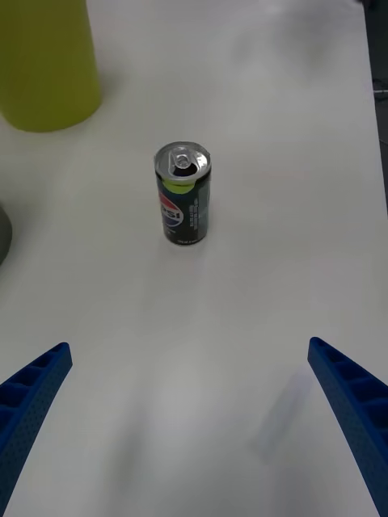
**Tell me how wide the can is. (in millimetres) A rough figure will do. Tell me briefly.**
roughly 48mm

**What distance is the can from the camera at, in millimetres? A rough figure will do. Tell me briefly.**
That's 282mm.

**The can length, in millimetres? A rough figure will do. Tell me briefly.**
It's about 112mm long.

